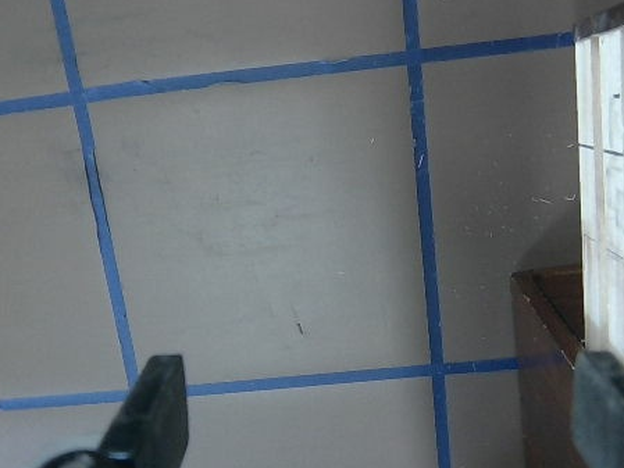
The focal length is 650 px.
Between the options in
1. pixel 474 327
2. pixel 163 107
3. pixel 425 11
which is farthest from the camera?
pixel 474 327

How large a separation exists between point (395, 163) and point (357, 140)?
31 mm

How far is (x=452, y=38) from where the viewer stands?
435 mm

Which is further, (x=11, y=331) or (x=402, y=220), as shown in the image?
(x=11, y=331)

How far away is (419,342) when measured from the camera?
49.9 cm

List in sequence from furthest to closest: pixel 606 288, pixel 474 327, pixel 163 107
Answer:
pixel 474 327
pixel 163 107
pixel 606 288

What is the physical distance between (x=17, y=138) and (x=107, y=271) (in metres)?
0.117

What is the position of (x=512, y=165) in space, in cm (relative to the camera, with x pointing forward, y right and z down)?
(45.7, 14.3, -4.9)

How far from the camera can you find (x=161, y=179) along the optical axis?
18.82 inches

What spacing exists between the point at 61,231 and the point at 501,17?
35.3 cm

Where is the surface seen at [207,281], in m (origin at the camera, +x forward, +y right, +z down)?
(0.498, -0.079, 0.036)

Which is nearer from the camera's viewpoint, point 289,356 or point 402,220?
point 402,220

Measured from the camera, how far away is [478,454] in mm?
524

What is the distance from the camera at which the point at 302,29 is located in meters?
0.441

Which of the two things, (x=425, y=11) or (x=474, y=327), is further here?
(x=474, y=327)

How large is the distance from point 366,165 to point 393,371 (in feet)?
0.536

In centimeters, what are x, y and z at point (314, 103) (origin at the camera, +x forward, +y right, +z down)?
(45.5, 0.2, -9.2)

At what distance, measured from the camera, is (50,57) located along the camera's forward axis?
18.03 inches

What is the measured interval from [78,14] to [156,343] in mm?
250

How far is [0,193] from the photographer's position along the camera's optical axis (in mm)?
490

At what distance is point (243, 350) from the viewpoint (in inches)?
20.15

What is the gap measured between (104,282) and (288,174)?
6.52 inches

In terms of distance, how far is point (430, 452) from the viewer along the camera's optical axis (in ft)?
1.729
